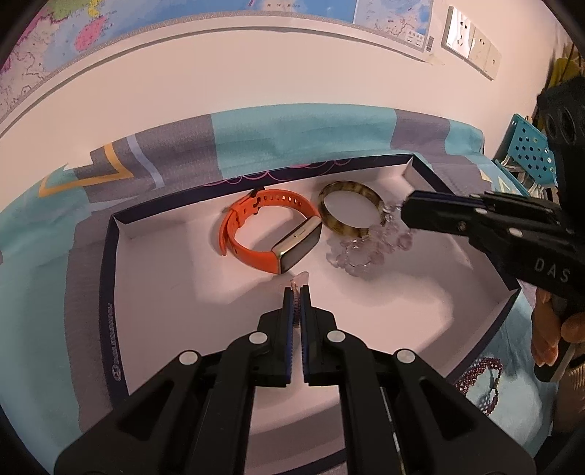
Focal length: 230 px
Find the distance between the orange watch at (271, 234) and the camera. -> about 6.5 inches
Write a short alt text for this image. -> Black gripper over a white tray holding an orange-banded watch and other jewellery.
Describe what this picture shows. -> A black robotic gripper reaches over a white tray with a dark rim that holds an orange-banded watch, a brass-coloured bangle and a clear beaded item, with part of a hand visible at the right.
